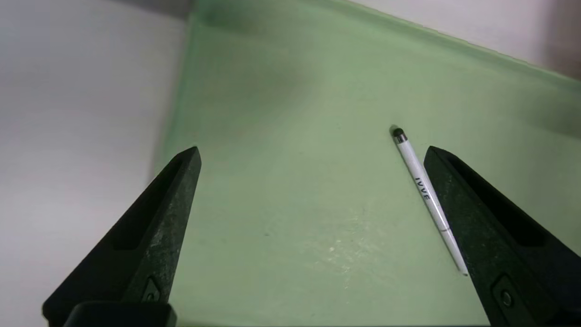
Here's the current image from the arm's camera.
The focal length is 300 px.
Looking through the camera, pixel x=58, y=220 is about 22 cm away.
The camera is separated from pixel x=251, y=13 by 22 cm.
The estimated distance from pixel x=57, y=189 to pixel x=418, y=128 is 28 cm.
